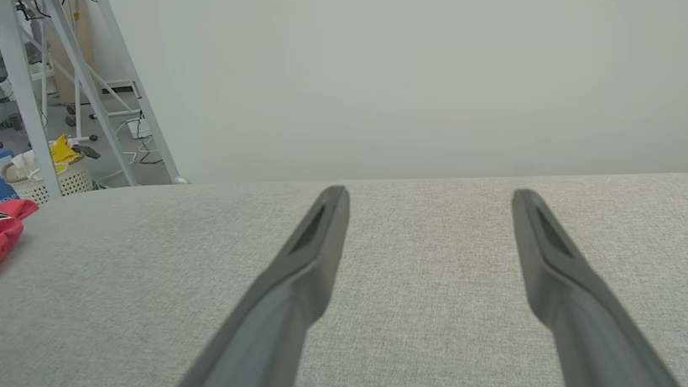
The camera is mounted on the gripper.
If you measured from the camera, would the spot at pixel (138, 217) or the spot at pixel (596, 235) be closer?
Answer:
the spot at pixel (596, 235)
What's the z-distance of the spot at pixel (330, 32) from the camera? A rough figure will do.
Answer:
about 66cm
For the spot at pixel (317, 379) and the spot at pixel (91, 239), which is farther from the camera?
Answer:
the spot at pixel (91, 239)
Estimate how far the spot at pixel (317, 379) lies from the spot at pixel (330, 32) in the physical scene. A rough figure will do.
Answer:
about 54cm
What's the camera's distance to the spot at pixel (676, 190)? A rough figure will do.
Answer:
about 37cm
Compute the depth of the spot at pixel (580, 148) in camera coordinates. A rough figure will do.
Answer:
about 60cm
